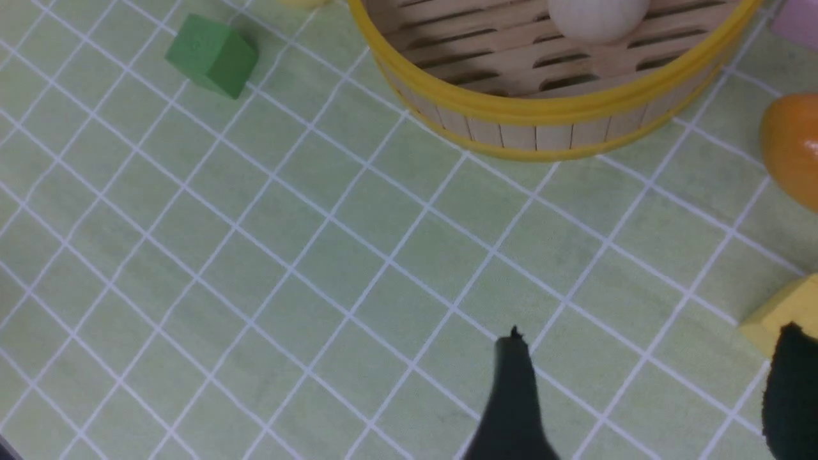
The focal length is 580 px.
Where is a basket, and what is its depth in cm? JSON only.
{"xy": [532, 96], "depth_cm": 31.1}
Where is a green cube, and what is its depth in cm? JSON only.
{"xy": [211, 55], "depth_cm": 36.5}
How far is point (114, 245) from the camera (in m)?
0.399
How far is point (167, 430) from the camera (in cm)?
35.8
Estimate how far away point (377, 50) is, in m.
0.305
